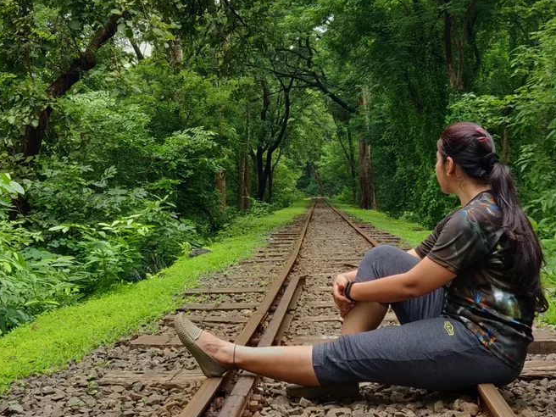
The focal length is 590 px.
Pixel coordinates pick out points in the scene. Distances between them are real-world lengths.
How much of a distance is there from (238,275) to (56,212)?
389cm

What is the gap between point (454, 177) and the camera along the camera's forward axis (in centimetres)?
317

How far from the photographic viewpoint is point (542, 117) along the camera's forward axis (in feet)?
31.1

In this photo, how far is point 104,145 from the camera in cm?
1231

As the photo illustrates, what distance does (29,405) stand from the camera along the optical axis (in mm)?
3581

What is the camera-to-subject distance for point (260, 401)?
345 cm

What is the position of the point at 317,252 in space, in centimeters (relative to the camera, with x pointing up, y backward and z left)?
(-72, -1053, -70)

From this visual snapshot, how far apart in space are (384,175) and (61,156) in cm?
2600

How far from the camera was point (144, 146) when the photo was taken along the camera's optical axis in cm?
1307

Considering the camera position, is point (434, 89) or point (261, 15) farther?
point (434, 89)

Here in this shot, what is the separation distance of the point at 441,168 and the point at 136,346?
283cm

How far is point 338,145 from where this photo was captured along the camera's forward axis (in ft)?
180

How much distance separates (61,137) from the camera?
10.2 m

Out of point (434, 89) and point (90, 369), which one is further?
point (434, 89)

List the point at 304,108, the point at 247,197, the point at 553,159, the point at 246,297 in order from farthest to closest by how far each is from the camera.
the point at 304,108
the point at 247,197
the point at 553,159
the point at 246,297

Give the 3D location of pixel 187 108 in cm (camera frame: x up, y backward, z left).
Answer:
(294, -1685, 259)

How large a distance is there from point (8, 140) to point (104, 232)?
220 centimetres

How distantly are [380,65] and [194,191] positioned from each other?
24.3 ft

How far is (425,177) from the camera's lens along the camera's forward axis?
18.2m

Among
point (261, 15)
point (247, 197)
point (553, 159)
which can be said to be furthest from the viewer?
point (247, 197)

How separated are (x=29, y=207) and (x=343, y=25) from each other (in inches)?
465

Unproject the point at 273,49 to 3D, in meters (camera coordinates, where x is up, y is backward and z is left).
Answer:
(5.94, -21.35, 0.17)
